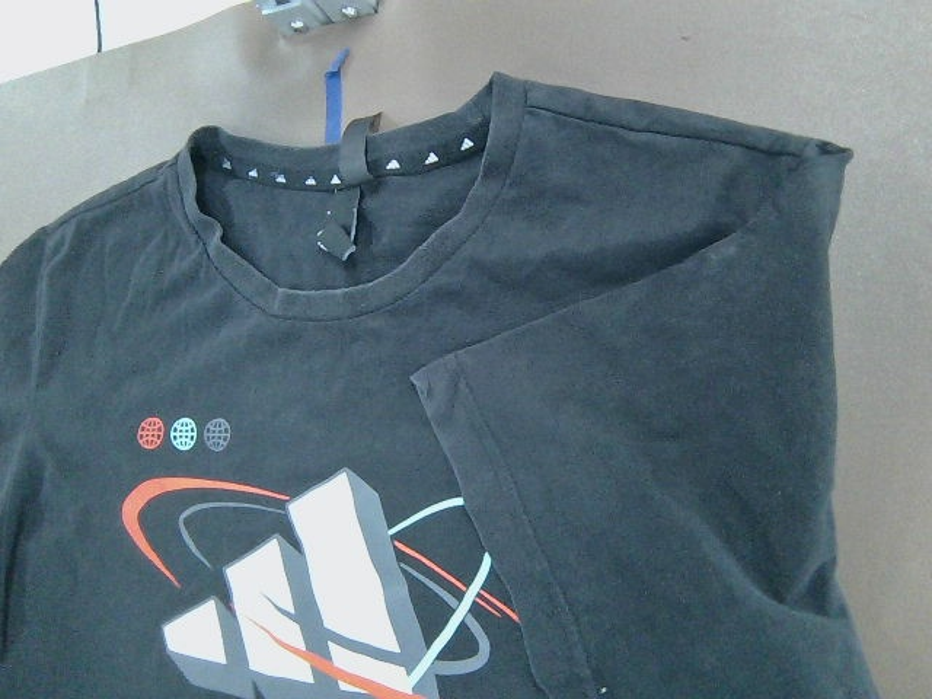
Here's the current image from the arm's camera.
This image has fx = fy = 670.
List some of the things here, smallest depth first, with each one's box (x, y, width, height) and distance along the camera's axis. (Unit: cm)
1. black t-shirt: [0, 73, 877, 626]; 28.5 cm
2. blue strip: [409, 553, 83, 134]; 29.8 cm
3. blue strip: [325, 48, 25, 96]; 37.5 cm

